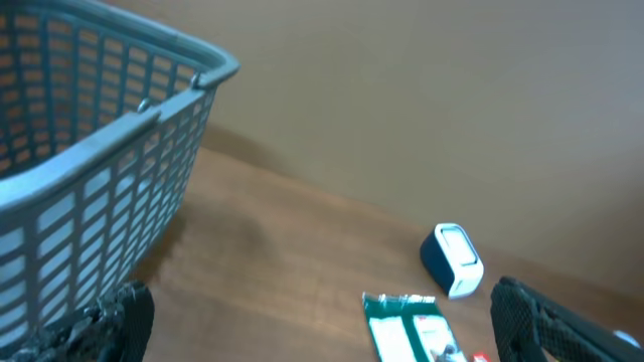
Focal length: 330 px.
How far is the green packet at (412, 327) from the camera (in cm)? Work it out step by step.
Real span ≈ 12.8 cm
Edge pixels: (368, 327), (449, 327)
Apparent span = 449 − 368 = 81 px
Distance = focal length × real span / apparent span = 330 × 12.8 / 81 = 52.1 cm
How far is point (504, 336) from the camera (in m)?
0.09
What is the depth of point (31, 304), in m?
0.21
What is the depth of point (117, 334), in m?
0.08
